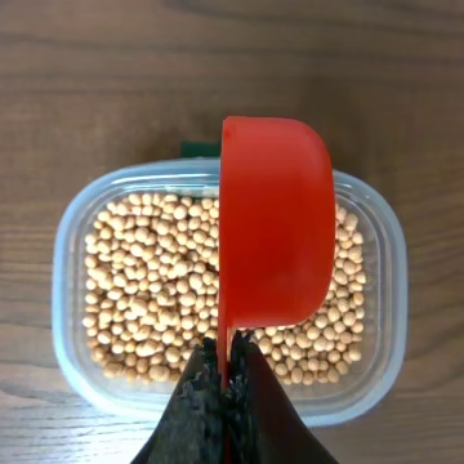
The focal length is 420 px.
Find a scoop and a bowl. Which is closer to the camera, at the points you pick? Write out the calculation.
Scoop: at (276, 251), depth ~ 9.2 cm
Bowl: at (328, 404), depth ~ 19.0 cm
Comparison: 9.2 < 19.0
Answer: scoop
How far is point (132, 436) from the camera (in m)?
0.261
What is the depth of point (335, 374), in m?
0.202
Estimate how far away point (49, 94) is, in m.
0.265
